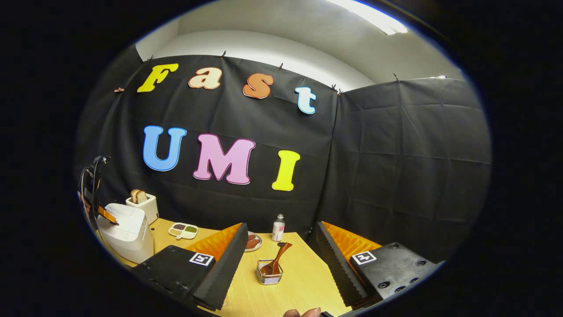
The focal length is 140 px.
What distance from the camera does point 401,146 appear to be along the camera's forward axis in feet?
2.16

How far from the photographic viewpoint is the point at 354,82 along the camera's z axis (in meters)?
1.63

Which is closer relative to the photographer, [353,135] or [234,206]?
[234,206]

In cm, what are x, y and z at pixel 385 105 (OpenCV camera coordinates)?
(82.0, -50.0, 80.6)

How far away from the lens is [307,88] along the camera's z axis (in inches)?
43.95

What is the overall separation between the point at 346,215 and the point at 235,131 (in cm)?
98.0

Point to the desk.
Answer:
[303, 281]

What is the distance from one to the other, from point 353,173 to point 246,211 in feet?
2.61

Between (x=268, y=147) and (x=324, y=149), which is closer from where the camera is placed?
(x=268, y=147)

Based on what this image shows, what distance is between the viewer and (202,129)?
2.509ft

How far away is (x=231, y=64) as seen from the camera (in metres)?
0.82

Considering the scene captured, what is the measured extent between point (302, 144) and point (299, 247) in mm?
776

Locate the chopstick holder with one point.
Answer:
[269, 277]

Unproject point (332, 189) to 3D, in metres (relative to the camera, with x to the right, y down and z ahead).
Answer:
(0.386, 0.247, 1.009)

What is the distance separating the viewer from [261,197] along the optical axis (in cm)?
87.9

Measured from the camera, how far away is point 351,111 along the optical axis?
1082 mm

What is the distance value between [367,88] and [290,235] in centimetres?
150.7

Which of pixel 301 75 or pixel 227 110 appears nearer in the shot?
pixel 227 110

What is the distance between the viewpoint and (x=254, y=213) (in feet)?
2.81
